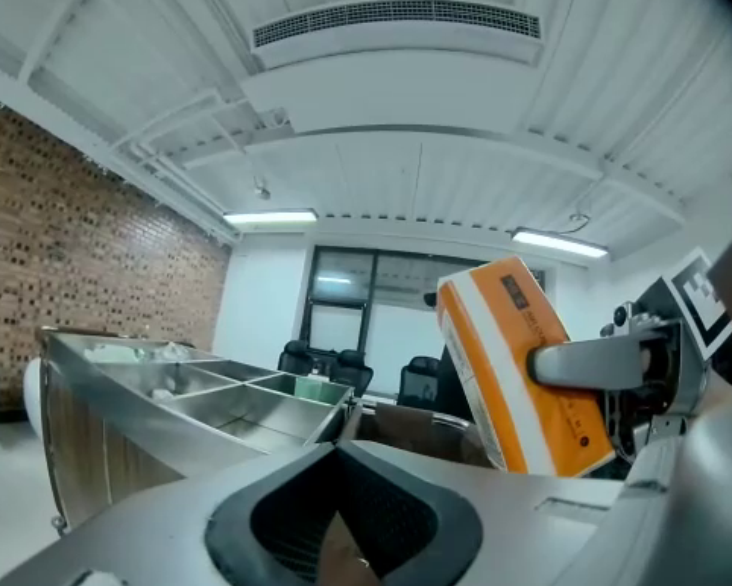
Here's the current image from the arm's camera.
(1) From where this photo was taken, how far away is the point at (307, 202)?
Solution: 280.6 cm
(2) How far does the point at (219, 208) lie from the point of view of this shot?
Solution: 240.4 cm
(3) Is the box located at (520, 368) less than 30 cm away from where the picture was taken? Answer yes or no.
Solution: yes
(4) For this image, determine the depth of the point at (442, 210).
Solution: 271.1 cm
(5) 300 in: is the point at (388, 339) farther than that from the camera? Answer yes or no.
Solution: no
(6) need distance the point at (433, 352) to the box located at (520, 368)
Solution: 316.4 cm
